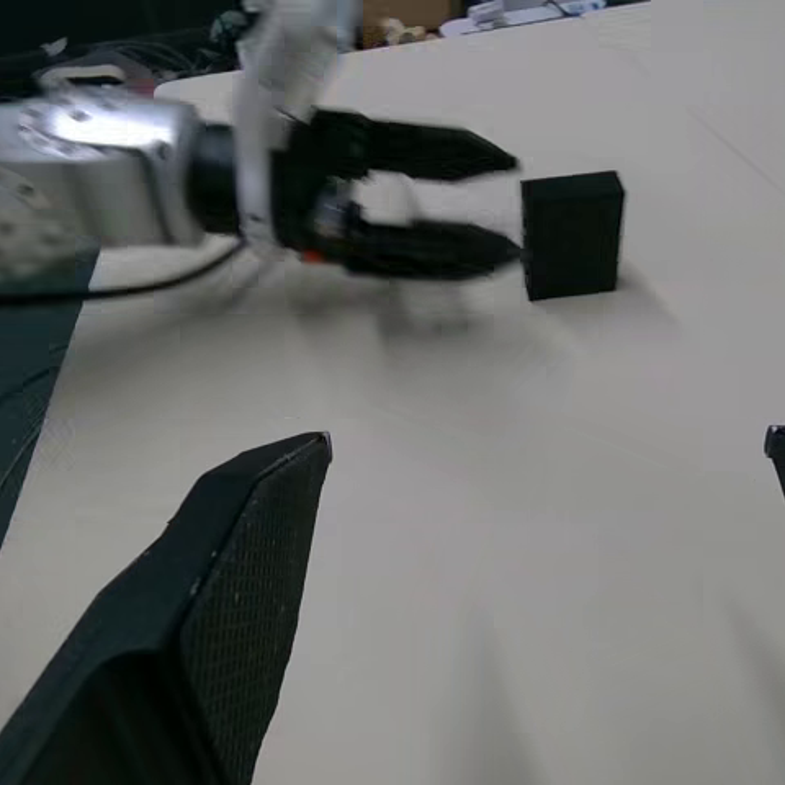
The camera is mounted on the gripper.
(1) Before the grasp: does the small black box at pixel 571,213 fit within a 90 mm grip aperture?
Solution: Yes.
